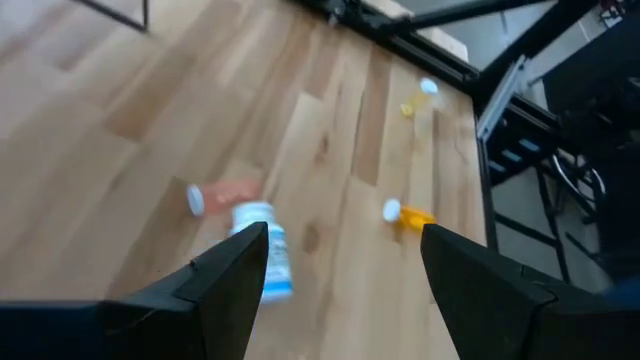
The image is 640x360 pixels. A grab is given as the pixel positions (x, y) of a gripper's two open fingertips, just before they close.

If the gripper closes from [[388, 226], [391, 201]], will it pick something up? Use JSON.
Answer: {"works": true}

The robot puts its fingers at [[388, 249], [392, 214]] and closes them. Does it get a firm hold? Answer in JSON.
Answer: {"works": false, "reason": "finger_hits_object"}

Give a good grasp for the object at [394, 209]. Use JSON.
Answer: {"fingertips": [[402, 201], [402, 234]]}

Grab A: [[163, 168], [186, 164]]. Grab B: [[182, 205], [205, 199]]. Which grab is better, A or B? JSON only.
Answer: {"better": "B", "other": "misses"}

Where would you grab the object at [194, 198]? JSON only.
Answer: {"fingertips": [[178, 209], [210, 198]]}

